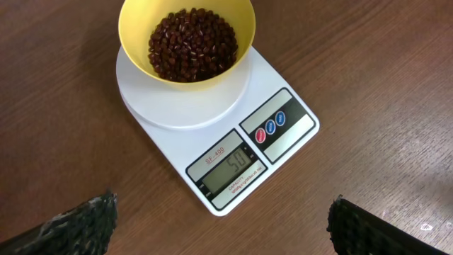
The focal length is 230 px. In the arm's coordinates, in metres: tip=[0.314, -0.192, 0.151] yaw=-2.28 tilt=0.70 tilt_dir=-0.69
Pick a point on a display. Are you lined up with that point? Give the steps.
Display: pixel (228, 170)
Spot straight below the gripper: (228, 195)
Offset right in the picture ≈ 0.001 m
Offset up in the picture ≈ 0.025 m
Picture right, in the arm's axes = (cos(yaw), sin(yaw)) = (cos(-2.28), sin(-2.28)) = (-0.651, -0.759)
Picture up, in the arm's axes = (-sin(yaw), cos(yaw)) = (0.759, -0.651)
Move = offset right × picture right + offset up × picture up = 0.001 × (-0.651, -0.759) + 0.025 × (0.759, -0.651) = (0.018, -0.017) m
Target = tip + move = (0.314, -0.192) + (0.018, -0.017) = (0.332, -0.209) m
Length of the move = √(0.018² + (-0.017)²) = 0.025 m
Lined up (within 0.02 m)? 0.025 ≥ 0.02, so no
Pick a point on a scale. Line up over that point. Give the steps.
Scale: pixel (178, 114)
Spot straight below the gripper: (228, 195)
Offset right in the picture ≈ -0.051 m
Offset up in the picture ≈ 0.079 m
Picture right, in the arm's axes = (cos(yaw), sin(yaw)) = (cos(-2.28), sin(-2.28)) = (-0.651, -0.759)
Picture up, in the arm's axes = (-sin(yaw), cos(yaw)) = (0.759, -0.651)
Move = offset right × picture right + offset up × picture up = -0.051 × (-0.651, -0.759) + 0.079 × (0.759, -0.651) = (0.093, -0.013) m
Target = tip + move = (0.314, -0.192) + (0.093, -0.013) = (0.407, -0.205) m
Length of the move = √(0.093² + (-0.013)²) = 0.094 m
Lined up before moving (within 0.02 m)? 0.094 ≥ 0.02, so no
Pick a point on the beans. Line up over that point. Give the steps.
Beans: pixel (192, 44)
Spot straight below the gripper: (228, 195)
Offset right in the picture ≈ -0.036 m
Offset up in the picture ≈ 0.147 m
Picture right, in the arm's axes = (cos(yaw), sin(yaw)) = (cos(-2.28), sin(-2.28)) = (-0.651, -0.759)
Picture up, in the arm's axes = (-sin(yaw), cos(yaw)) = (0.759, -0.651)
Move = offset right × picture right + offset up × picture up = -0.036 × (-0.651, -0.759) + 0.147 × (0.759, -0.651) = (0.135, -0.068) m
Target = tip + move = (0.314, -0.192) + (0.135, -0.068) = (0.449, -0.260) m
Length of the move = √(0.135² + (-0.068)²) = 0.151 m
Lined up before moving (within 0.02 m)? 0.151 ≥ 0.02, so no
